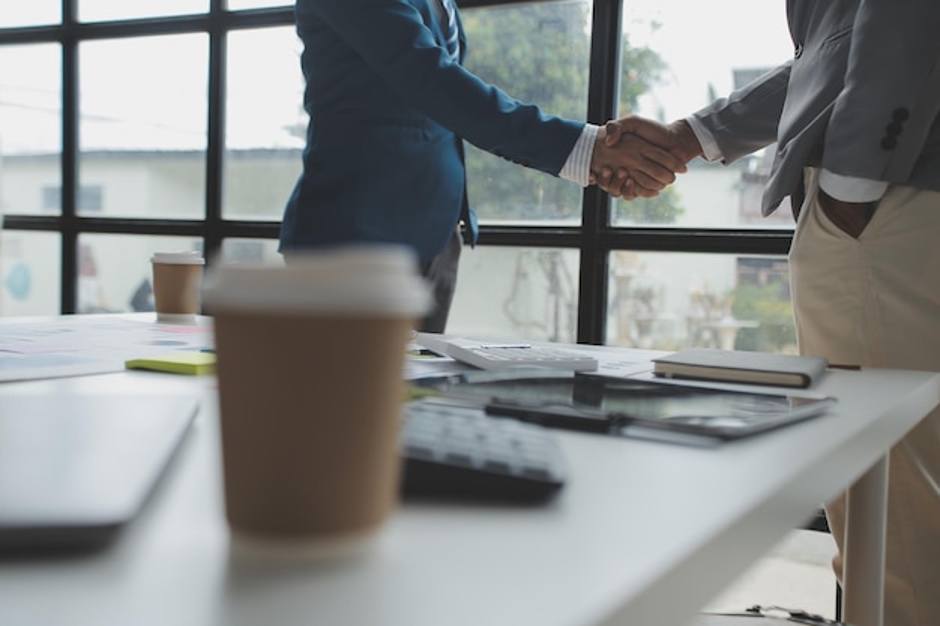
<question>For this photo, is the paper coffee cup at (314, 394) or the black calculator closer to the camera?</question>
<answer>paper coffee cup</answer>
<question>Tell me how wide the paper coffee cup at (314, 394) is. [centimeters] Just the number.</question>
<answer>8.0</answer>
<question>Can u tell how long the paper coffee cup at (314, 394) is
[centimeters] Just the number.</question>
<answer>13.5</answer>
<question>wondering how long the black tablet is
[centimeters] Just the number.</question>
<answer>26.7</answer>
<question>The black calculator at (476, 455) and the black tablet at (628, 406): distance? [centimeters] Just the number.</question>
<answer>24.6</answer>
